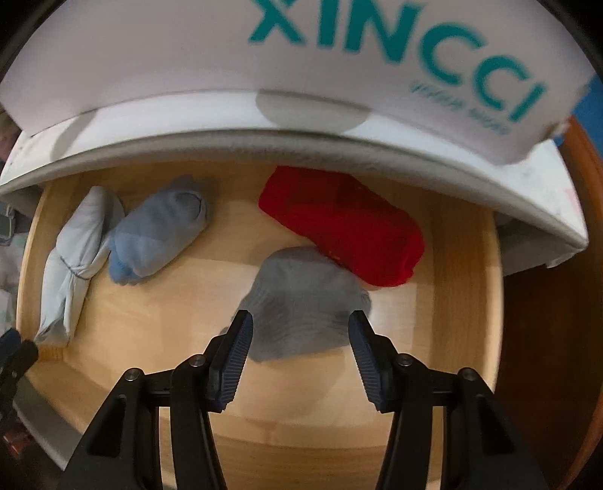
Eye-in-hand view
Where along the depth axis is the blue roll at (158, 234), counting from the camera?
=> About 14.4 cm.
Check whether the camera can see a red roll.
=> yes
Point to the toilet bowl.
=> I can't tell, because I don't see any toilet bowl.
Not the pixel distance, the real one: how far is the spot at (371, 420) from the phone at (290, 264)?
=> I don't see a phone.
